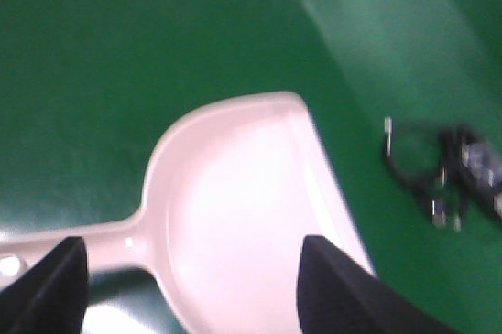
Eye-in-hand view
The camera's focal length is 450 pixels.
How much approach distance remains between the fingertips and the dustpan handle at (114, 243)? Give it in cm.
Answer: The fingertips would come level with the dustpan handle at (114, 243) after a forward move of 14.9 centimetres.
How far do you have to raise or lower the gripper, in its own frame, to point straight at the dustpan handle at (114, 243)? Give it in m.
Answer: In the tool frame, the vertical correction needed to align with the dustpan handle at (114, 243) is 0.089 metres down.
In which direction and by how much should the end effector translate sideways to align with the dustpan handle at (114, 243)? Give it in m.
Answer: The left/right displacement of the dustpan handle at (114, 243) relative to the tool tip is 0.050 metres to the left.
